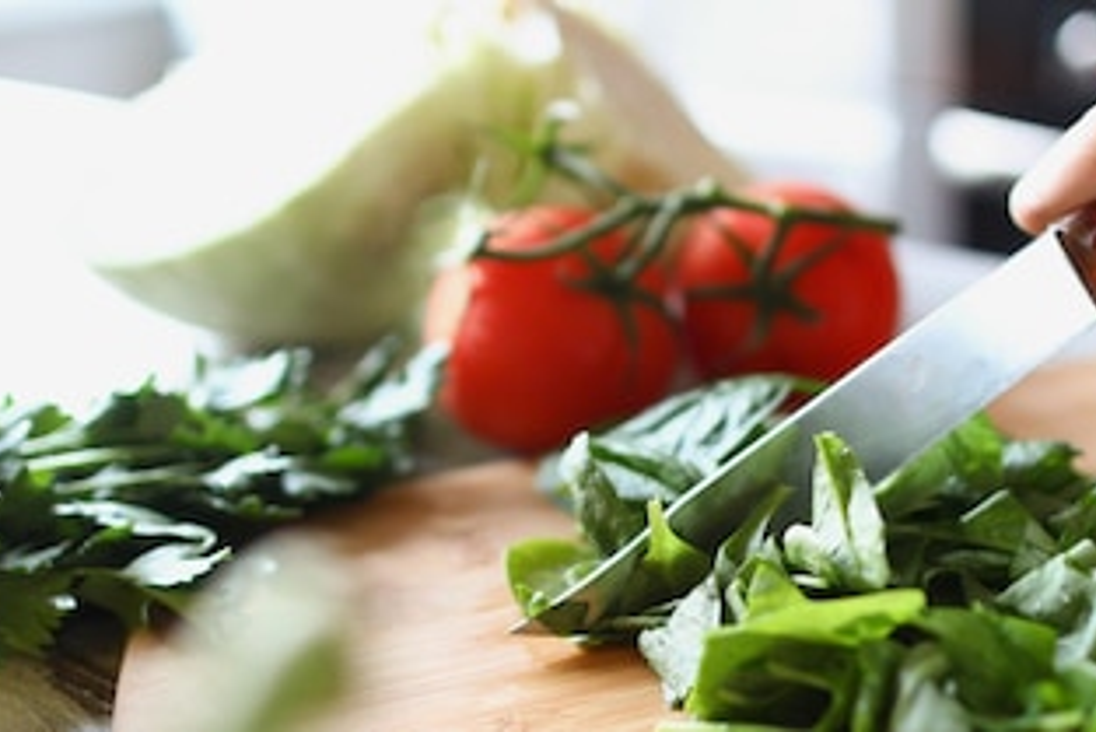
the kitchen knife @ column 887, row 397 depth (from camera) = 74.0 cm
the tomato on the vine @ column 551, row 330 camera range = 86.0 cm
dist the tomato on the vine @ column 551, row 330 to the kitchen knife @ column 887, row 397 = 14.9 cm
depth reading for the spot at column 919, row 436 = 73.6 cm
depth reading for the spot at column 1059, row 415 = 87.8 cm
